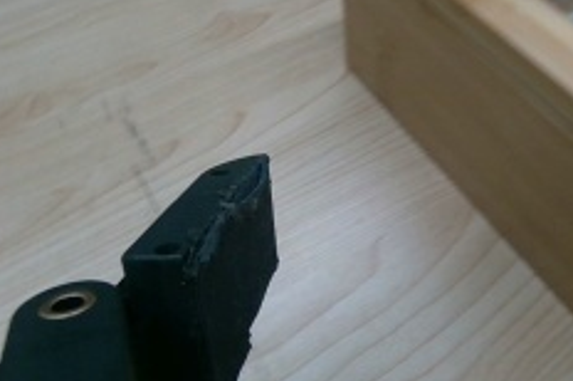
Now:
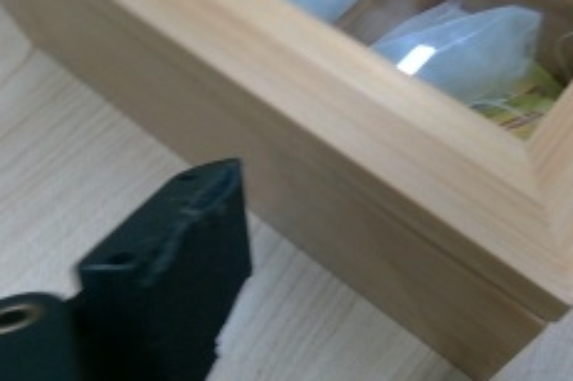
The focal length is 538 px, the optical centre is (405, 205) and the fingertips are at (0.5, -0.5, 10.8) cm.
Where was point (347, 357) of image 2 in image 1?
out of view
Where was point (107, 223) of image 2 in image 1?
[390, 222]
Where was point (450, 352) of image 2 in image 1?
out of view
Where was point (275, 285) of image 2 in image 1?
[524, 313]
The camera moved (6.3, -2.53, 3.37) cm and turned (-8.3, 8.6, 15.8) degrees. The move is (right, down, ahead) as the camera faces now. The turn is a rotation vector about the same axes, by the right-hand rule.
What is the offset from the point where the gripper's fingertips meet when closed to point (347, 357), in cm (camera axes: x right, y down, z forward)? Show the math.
Same point in image 1: out of view, so can't triangulate
Depth: about 16.9 cm
Right of the camera = (x - centre x) * depth / focal length = (347 - 405) * 16.9 / 538 = -1.8 cm
Down from the camera = (y - centre y) * depth / focal length = (357 - 205) * 16.9 / 538 = 4.8 cm
Offset = (right, down, depth) - fingertips = (-1.8, 4.8, 16.9) - (0.5, -0.5, 10.8) = (-2.3, 5.3, 6.1) cm
Would closing now pinch that exact spot? no
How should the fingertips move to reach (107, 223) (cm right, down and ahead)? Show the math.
Same point in image 1: (390, 222)
Lens distortion: small
Without the rotation = (390, 222) rotated by (8.3, -8.6, -15.8) degrees = (303, 159)
Disparity in x = 303 - 107 = 196 px
Pixels from centre = 303 - 405 = -102 px
Depth = (focal length * move right - pixels from centre * move ahead) / disparity = (538 * 6.3 - (-102) * 3.37) / 196 = (3389.4 - (-343.74)) / 196 = 3733.14 / 196 = 19.0 cm
Right of the camera = (x - centre x) * depth / focal length = (107 - 405) * 19.0 / 538 = -10.5 cm
Down from the camera = (y - centre y) * depth / focal length = (223 - 205) * 19.0 / 538 = 0.6 cm
Offset = (right, down, depth) - fingertips = (-10.5, 0.6, 19.0) - (0.5, -0.5, 10.8) = (-11.0, 1.1, 8.2) cm
Would closing now pinch that exact spot? no
